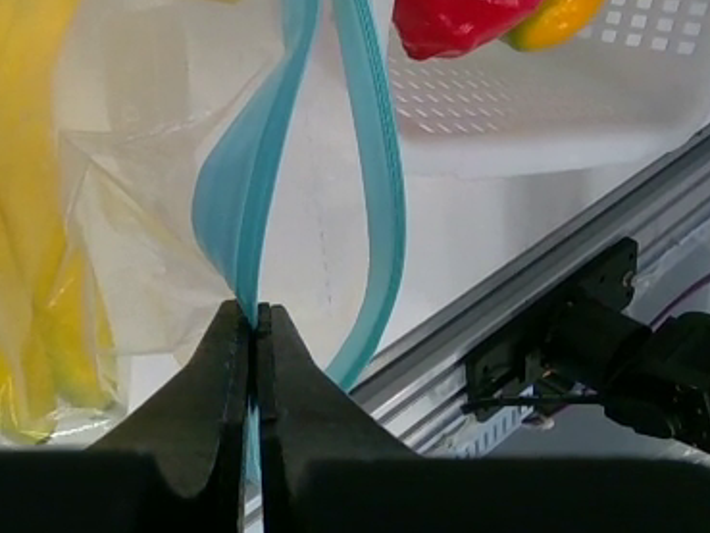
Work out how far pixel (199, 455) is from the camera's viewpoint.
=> Roughly 0.073 m from the viewpoint.
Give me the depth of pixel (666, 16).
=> Looks like 0.423 m.
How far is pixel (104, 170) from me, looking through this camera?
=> Its depth is about 0.296 m.
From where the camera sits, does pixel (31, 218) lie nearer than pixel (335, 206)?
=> yes
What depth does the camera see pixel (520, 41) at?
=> It's roughly 0.384 m from the lens.
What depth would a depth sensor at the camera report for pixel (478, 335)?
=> It's roughly 0.553 m from the lens.
